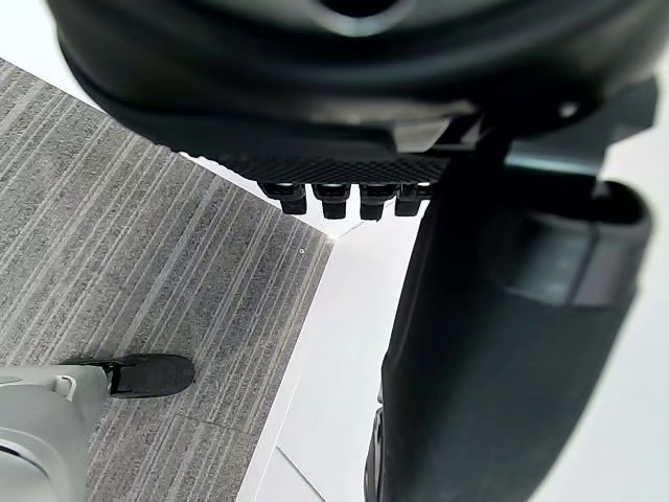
**Question:** Quick one: the surface at column 350, row 405 or the surface at column 345, row 483, which is farther out from the camera?
**Answer:** the surface at column 350, row 405

**Question:** Let me check the distance from the surface at column 143, row 361 to the surface at column 350, row 405.
**Answer:** approx. 36.5cm

**Question:** Give the depth of the surface at column 264, row 243 relative to the camera.
**Answer:** approx. 67.1cm

**Question:** The surface at column 143, row 361 — depth?
**Answer:** approx. 51.6cm

**Question:** the depth at the surface at column 547, row 233?
**Answer:** approx. 4.2cm

**Question:** Could you estimate how far the surface at column 452, row 475 is from the camera?
**Answer:** approx. 6.1cm

